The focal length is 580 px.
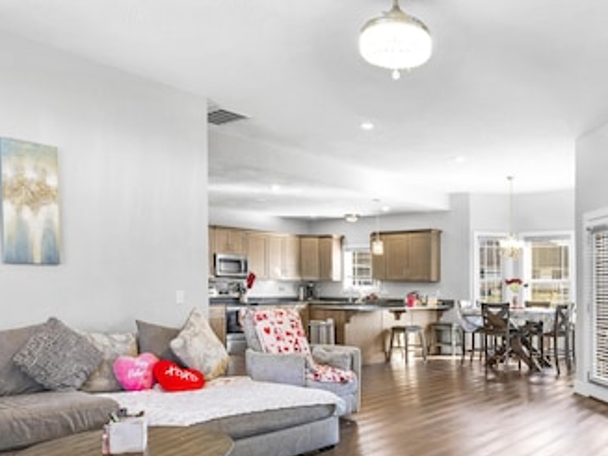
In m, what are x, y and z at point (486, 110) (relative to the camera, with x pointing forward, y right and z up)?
(5.35, 1.74, 1.11)

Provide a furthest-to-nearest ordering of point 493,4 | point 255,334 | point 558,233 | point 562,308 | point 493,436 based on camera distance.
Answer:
1. point 558,233
2. point 562,308
3. point 255,334
4. point 493,436
5. point 493,4

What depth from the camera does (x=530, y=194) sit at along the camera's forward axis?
9.48 metres

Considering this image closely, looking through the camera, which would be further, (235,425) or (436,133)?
(436,133)

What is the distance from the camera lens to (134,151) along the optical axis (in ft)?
16.8

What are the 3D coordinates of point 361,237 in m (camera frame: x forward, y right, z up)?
(11.58, 1.20, -0.20)

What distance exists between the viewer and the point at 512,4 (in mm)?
3319

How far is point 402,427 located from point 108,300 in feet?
8.39

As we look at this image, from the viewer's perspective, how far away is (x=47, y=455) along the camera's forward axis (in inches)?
105

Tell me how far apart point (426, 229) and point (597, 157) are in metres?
4.66

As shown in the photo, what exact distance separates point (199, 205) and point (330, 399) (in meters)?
2.28

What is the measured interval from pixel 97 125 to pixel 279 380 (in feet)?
7.97

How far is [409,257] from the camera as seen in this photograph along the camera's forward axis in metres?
10.3

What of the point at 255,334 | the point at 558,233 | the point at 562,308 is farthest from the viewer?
the point at 558,233

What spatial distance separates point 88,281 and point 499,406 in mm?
3793

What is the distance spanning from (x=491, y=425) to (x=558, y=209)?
561 cm

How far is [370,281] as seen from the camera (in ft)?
38.1

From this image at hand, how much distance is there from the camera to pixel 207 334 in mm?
4824

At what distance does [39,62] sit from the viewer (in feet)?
15.3

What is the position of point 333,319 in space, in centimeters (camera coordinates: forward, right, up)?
(859, 47, -136)

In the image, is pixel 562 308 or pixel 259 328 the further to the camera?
pixel 562 308

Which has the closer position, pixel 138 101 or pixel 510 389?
pixel 138 101

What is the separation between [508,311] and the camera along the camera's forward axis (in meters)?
7.72
